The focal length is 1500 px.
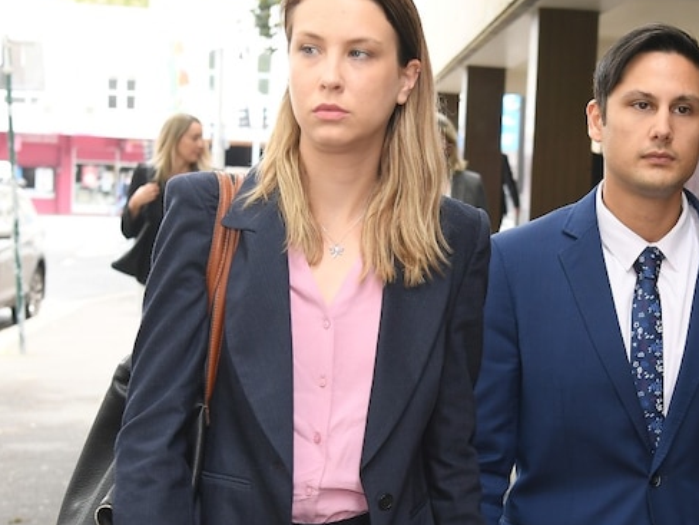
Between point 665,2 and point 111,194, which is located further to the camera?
point 111,194

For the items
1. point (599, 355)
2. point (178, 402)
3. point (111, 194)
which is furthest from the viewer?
point (111, 194)

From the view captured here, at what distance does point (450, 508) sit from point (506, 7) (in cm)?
843

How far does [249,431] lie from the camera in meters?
2.37

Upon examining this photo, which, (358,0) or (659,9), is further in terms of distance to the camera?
(659,9)

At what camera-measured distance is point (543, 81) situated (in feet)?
34.3

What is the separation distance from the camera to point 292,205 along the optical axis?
2493 mm

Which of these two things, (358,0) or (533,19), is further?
(533,19)

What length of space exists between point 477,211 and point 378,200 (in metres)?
0.18

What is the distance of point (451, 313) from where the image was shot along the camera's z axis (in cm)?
258

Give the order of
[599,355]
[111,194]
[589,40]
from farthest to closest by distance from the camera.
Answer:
[111,194], [589,40], [599,355]

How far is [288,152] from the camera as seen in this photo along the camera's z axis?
2.59 m

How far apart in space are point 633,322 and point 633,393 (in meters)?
0.16

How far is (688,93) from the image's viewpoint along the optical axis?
9.66ft

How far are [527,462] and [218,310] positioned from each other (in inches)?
33.2

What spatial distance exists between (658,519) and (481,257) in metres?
0.62

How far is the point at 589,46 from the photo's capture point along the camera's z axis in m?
10.4

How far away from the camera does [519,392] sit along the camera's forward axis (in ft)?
9.73

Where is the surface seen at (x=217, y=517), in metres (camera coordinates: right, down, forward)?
(-0.21, 0.40, 2.38)

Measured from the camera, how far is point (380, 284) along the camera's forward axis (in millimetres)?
2519

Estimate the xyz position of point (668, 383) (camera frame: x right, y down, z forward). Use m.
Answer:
(0.61, 0.23, 2.86)

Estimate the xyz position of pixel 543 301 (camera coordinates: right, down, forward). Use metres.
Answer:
(0.38, 0.08, 2.96)

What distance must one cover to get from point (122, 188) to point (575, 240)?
172ft
